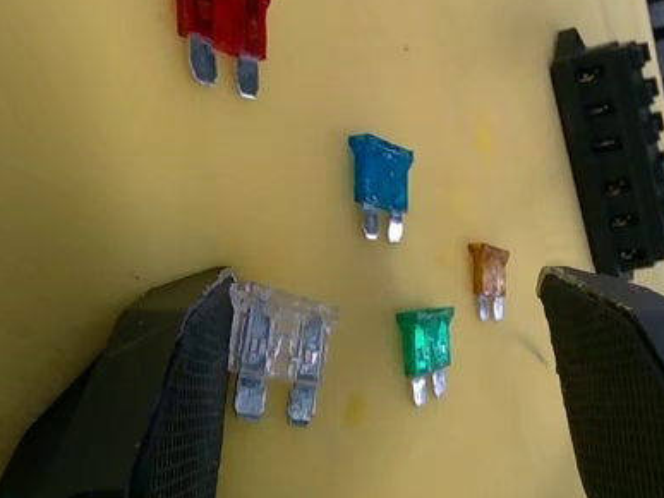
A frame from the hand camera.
Now determine: the blue fuse at pixel (380, 176) or the amber fuse at pixel (488, 273), which is farther from the camera? The amber fuse.
Now determine: the red fuse at pixel (220, 2) or the green fuse at pixel (424, 337), which is farther from the camera? The green fuse.
Now determine: the spot at pixel (663, 208) or the spot at pixel (9, 162), which is farther from the camera? The spot at pixel (663, 208).
Now determine: the spot at pixel (54, 117) or the spot at pixel (419, 109), which is farther from the camera? The spot at pixel (419, 109).
